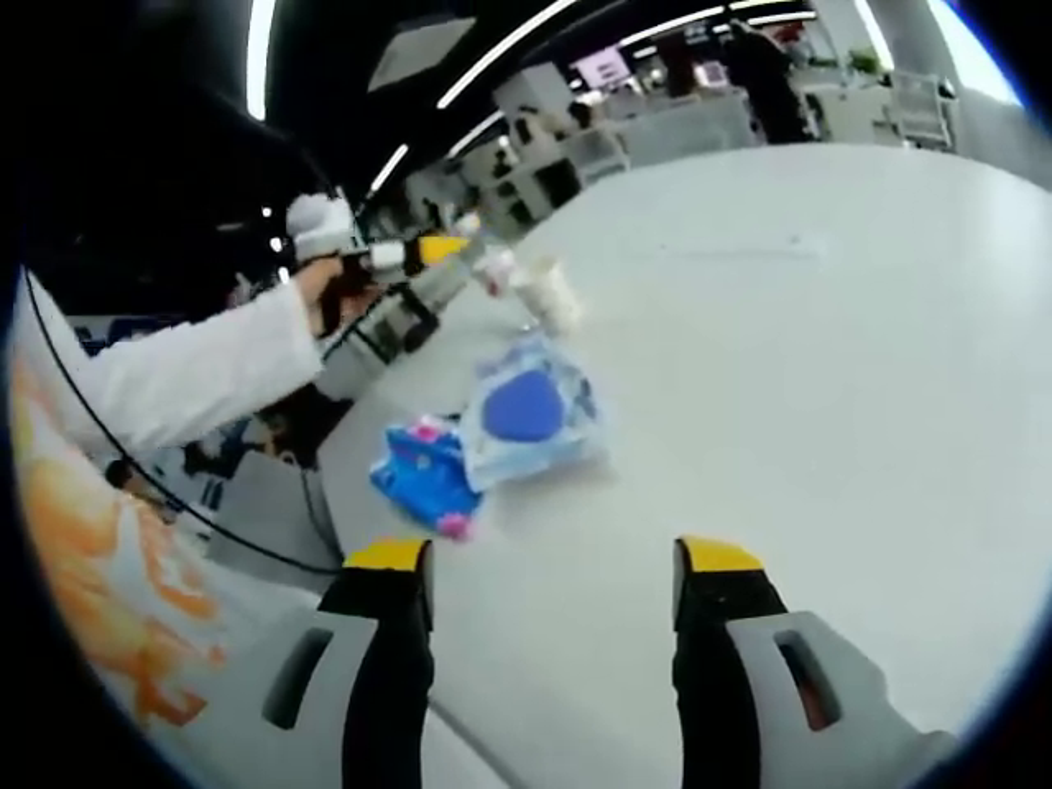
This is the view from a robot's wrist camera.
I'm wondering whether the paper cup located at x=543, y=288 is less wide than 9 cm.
yes

